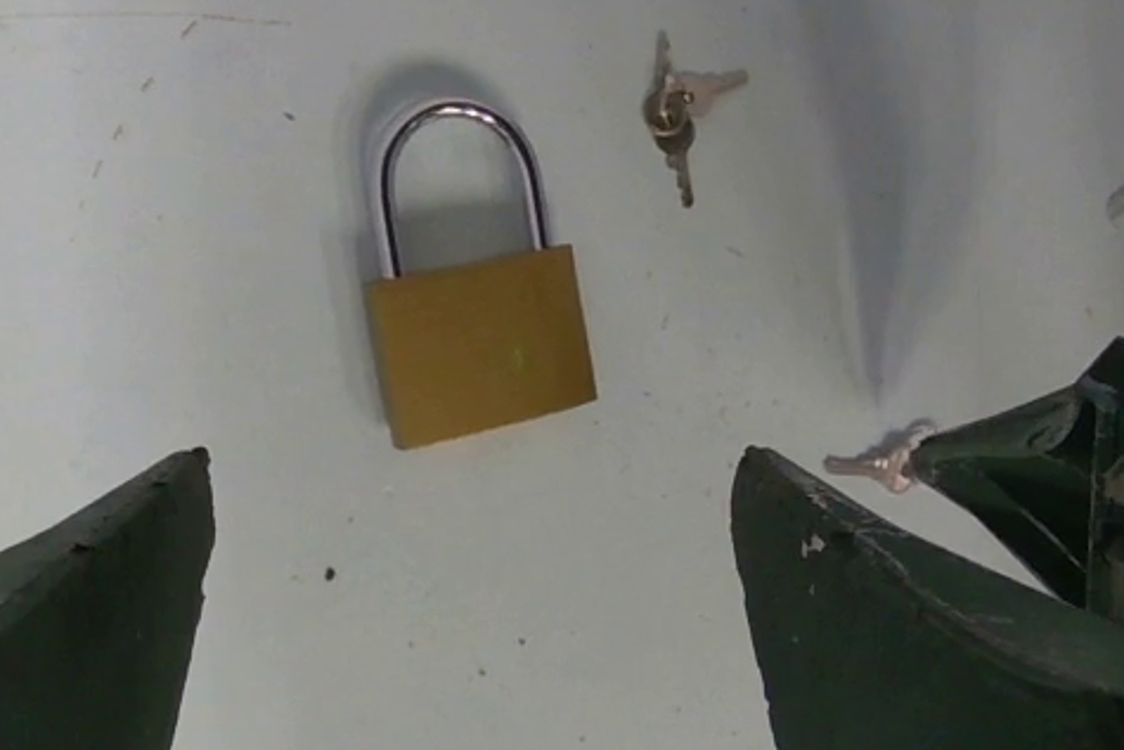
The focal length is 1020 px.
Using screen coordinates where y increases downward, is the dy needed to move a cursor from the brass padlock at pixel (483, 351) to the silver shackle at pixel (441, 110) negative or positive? Negative
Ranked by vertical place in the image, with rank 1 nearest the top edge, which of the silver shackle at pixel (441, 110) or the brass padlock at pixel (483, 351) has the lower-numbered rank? The silver shackle
